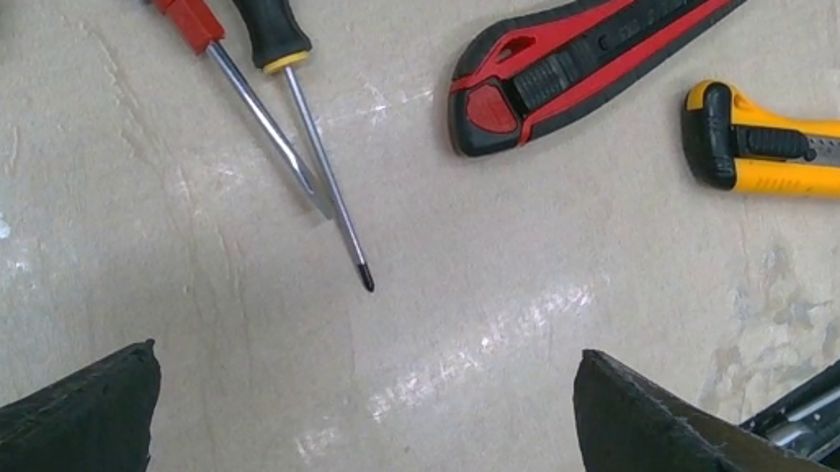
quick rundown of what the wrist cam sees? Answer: A worn, light-colored surface with hand tools laid out along the top: two screwdrivers on the left with their shafts crossing, and two cutting tools to the right. The dark gripper fingers show at the bottom, and a partly visible black and silver object sits in the bottom right corner.
Does the red-black utility knife @ column 616, row 30 lie closer than 300 millimeters to the tips of the claw? Answer: yes
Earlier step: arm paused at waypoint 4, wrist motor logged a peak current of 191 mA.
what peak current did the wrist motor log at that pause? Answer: 191 mA
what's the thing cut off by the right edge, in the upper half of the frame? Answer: It's a yellow and black utility knife.
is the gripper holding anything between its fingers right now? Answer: No, the gap between the fingers is empty.
